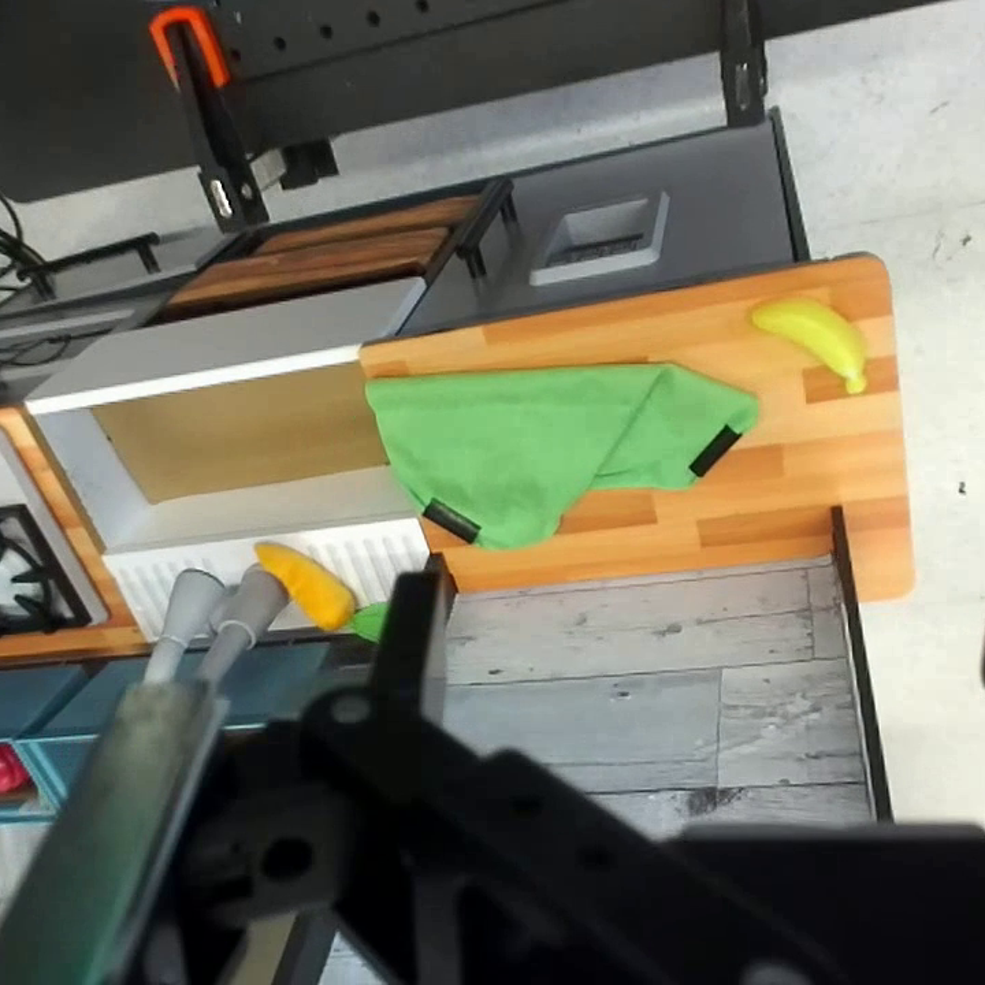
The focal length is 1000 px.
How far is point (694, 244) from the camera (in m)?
0.823
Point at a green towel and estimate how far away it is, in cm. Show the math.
Position in the image: (539, 443)
Endpoints: (391, 467), (731, 445)
Apparent size = √((731 − 391)² + (467 − 445)²) = 341 px
True size ≈ 26.6 cm
Depth = focal length × true size / apparent size = 1000 × 26.6 / 341 = 78.0 cm
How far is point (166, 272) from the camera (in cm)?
121.9
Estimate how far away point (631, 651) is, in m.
0.758
